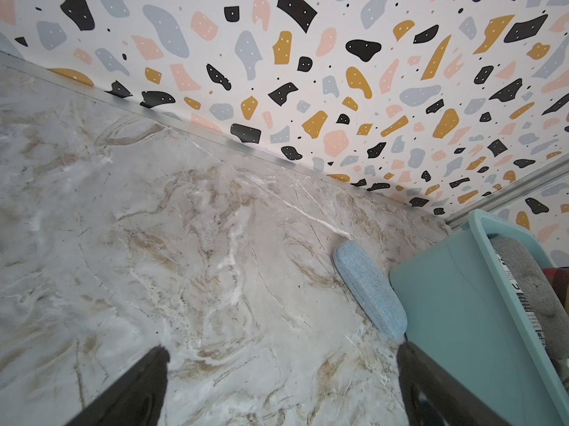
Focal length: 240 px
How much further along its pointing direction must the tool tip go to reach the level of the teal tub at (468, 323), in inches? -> Around 6.3 in
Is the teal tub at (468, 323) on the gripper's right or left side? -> Right
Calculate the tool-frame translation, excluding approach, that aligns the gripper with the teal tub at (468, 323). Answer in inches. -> 9.7 in to the right and 6.5 in down
